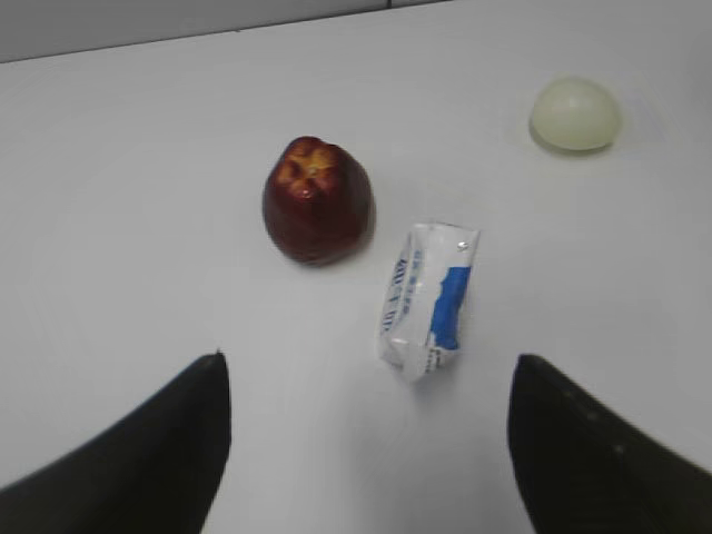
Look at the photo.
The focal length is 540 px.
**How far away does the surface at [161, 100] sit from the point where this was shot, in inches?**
15.7

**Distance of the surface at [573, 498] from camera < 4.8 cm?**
no

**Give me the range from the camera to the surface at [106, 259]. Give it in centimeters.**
36.2

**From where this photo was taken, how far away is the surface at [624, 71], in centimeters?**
39.9

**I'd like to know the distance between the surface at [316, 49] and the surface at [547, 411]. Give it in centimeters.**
36.6

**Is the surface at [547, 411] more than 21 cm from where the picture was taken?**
no

